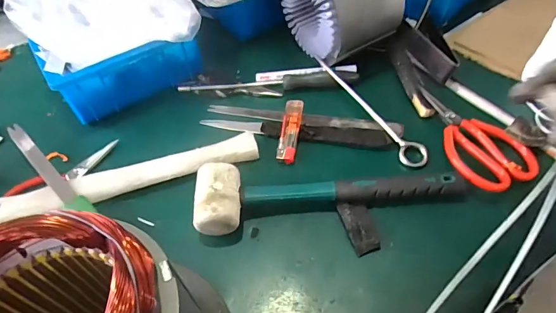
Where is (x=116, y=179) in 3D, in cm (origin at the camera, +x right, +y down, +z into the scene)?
(-18.3, 2.6, 45.0)

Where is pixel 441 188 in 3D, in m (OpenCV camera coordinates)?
(0.172, 0.034, 0.419)

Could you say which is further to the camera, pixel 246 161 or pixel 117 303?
pixel 246 161

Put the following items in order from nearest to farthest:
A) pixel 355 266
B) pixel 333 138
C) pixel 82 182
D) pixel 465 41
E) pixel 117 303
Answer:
pixel 117 303 → pixel 355 266 → pixel 82 182 → pixel 333 138 → pixel 465 41

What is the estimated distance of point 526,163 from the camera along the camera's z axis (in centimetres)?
43.7

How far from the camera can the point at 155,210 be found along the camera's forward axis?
45.6 cm

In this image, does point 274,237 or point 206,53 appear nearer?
point 274,237

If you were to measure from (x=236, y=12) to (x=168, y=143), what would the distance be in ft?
0.729

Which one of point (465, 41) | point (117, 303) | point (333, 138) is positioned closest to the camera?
point (117, 303)

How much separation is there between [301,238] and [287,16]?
0.338 metres

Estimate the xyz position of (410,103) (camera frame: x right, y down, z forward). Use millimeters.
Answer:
(176, -70, 527)

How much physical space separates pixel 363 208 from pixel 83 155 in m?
0.366

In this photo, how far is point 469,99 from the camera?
52.1 centimetres

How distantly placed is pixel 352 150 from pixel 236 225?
170 millimetres

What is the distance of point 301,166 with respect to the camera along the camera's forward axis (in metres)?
0.476

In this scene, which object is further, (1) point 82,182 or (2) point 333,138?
(2) point 333,138

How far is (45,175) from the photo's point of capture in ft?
1.489

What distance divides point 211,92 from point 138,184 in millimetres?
174

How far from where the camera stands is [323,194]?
0.423 meters

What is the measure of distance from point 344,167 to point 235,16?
0.962ft

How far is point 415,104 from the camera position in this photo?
0.510m

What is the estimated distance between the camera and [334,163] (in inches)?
18.75

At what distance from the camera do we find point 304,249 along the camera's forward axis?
424 millimetres
